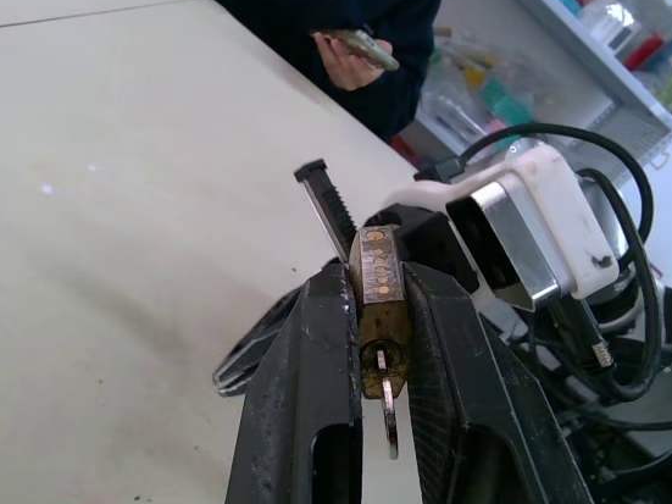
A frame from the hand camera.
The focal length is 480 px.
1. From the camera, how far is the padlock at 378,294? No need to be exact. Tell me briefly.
Roughly 9 cm from the viewpoint.
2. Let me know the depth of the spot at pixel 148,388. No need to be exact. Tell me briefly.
Maybe 19 cm.
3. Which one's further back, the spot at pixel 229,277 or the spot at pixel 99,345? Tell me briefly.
The spot at pixel 229,277.
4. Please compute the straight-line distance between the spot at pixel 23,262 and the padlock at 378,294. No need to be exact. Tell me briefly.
approx 17 cm
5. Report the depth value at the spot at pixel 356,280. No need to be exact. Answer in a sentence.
That's 10 cm.
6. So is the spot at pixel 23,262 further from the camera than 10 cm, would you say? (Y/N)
Y.
